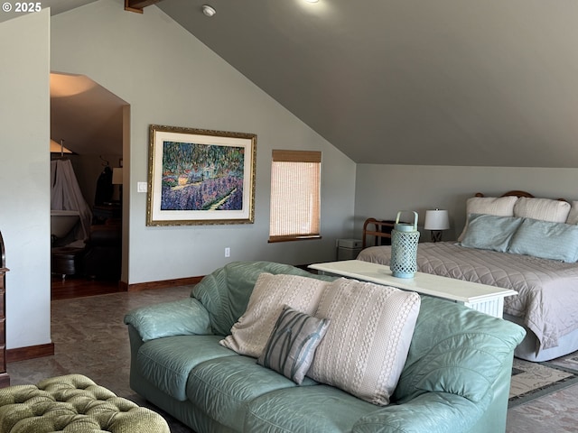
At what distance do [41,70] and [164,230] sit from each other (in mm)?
2881

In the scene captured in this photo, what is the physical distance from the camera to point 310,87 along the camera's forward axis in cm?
698

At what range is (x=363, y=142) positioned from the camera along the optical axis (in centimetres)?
784

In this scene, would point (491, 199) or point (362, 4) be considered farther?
point (491, 199)

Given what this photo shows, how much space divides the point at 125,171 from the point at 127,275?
1.16m

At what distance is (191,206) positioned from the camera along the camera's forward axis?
7.05m

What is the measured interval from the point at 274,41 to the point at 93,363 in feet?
12.4

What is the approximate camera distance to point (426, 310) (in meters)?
2.80

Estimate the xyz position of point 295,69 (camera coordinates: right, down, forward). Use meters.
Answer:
(0.08, -1.66, 6.70)

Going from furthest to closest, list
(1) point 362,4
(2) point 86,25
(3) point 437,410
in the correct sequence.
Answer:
(2) point 86,25 → (1) point 362,4 → (3) point 437,410

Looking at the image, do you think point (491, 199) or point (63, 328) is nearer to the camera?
point (63, 328)

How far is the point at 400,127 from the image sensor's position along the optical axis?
6.94m

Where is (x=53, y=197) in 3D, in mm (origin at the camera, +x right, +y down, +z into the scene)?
(-3401, -281, 8602)

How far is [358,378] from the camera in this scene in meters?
2.63

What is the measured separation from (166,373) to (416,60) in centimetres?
379

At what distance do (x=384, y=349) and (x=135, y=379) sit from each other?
1.70 m

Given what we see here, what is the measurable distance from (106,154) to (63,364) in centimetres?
498

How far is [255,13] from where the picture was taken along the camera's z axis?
19.6 ft

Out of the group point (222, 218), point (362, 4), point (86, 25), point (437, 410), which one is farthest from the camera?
point (222, 218)

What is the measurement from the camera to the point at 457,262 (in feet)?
17.3

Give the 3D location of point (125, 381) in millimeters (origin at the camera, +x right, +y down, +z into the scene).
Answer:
(-1097, 1103, 3982)

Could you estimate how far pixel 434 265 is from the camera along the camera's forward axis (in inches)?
208

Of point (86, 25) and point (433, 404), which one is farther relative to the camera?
point (86, 25)
